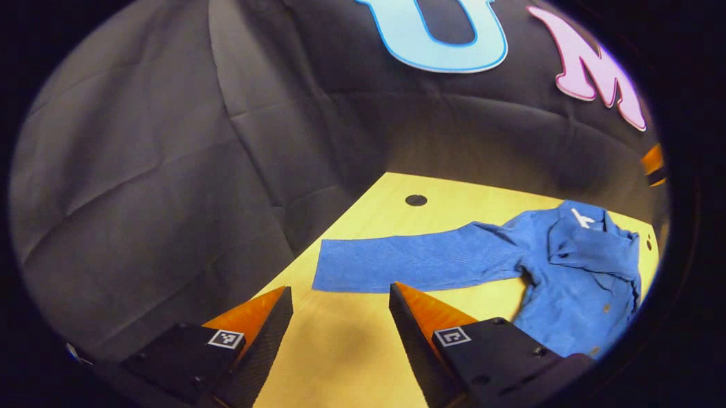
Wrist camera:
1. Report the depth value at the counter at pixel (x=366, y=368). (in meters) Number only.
0.201
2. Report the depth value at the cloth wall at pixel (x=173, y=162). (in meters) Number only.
0.383
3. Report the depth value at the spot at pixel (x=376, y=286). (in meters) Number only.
0.322
